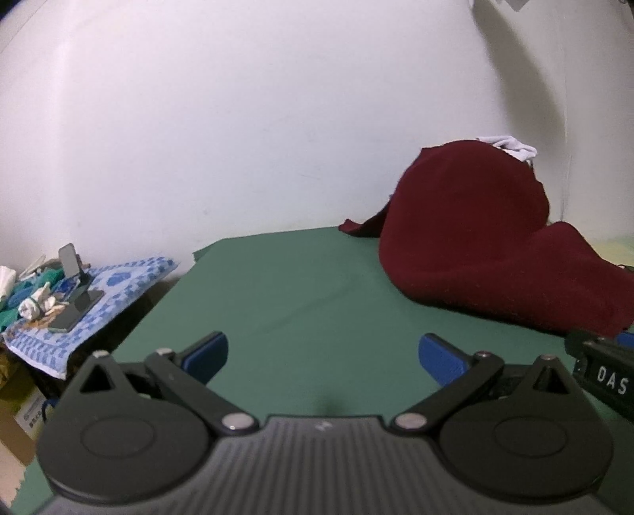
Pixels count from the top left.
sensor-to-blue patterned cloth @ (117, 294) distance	52 centimetres
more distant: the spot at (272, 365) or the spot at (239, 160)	The spot at (239, 160)
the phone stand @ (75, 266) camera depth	54 centimetres
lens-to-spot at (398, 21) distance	49 centimetres
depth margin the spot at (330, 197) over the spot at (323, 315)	32 centimetres
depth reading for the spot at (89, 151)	62 centimetres
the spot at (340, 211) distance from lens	71 centimetres
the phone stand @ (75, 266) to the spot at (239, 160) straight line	51 centimetres
